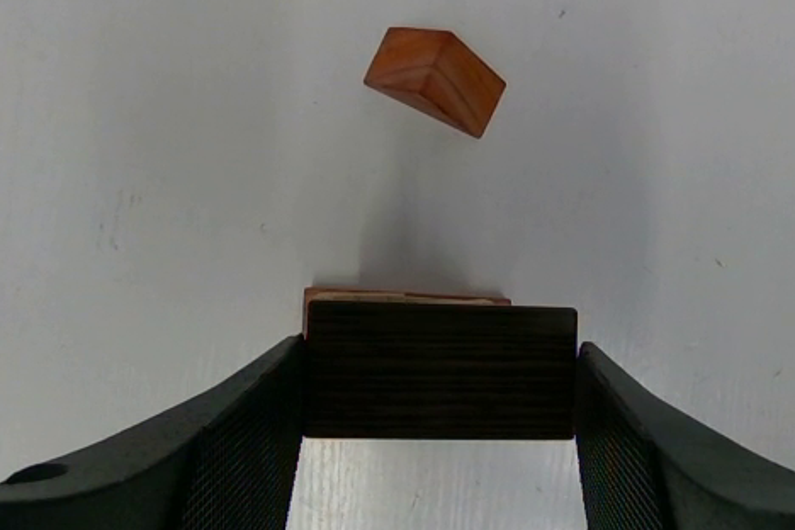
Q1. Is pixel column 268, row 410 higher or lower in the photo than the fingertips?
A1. lower

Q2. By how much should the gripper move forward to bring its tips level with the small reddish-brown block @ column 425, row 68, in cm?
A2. about 16.0 cm

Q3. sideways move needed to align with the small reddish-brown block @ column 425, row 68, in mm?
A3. left: 13 mm

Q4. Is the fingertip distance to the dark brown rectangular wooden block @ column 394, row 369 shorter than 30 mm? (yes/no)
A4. yes

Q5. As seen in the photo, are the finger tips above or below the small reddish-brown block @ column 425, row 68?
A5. below

